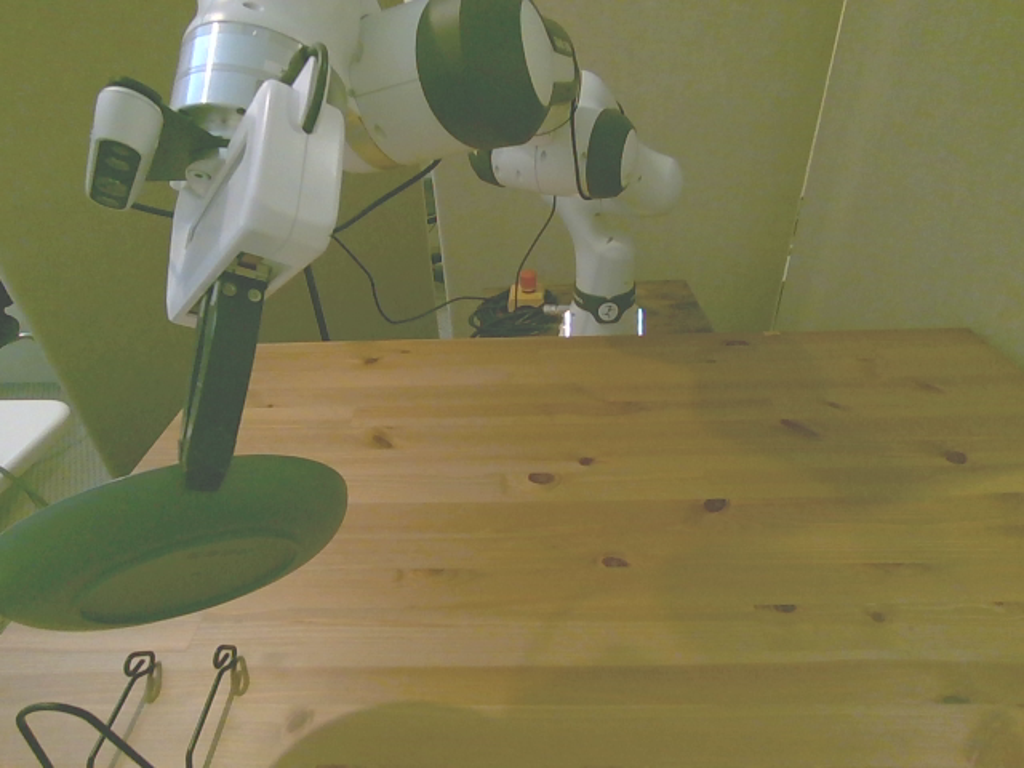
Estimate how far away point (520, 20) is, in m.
0.351
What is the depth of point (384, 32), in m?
0.369
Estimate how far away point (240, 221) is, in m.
0.244
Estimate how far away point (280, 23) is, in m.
0.306
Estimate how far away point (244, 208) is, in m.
0.241
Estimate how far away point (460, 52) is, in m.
0.344
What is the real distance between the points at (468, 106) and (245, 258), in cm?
15.9
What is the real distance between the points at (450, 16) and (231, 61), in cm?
12.4
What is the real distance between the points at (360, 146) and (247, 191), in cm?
18.7
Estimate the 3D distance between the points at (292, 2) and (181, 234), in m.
0.152
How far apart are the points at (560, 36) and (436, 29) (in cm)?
16.2
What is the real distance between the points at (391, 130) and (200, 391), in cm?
20.4
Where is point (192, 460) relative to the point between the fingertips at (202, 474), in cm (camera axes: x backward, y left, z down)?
0.9, 0.0, -0.8
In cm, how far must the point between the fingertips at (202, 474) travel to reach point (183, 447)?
1.6
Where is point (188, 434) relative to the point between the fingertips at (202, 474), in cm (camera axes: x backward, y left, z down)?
1.0, 0.2, -2.1
